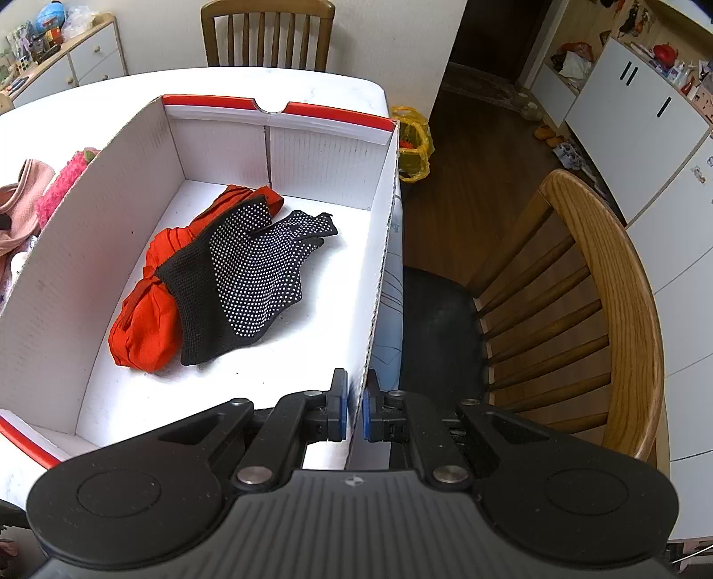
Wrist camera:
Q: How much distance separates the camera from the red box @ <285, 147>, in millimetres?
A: The camera is 241 millimetres from the red box @ <285, 147>.
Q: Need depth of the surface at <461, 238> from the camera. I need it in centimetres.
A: The camera is 130.8 centimetres from the surface at <461, 238>.
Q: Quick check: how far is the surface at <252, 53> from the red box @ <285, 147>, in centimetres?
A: Best guess: 101.8 centimetres.
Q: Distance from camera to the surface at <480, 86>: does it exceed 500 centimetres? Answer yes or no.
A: no
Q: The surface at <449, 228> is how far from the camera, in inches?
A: Maybe 52.2 inches.
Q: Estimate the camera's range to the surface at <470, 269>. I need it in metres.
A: 1.245 metres, roughly.
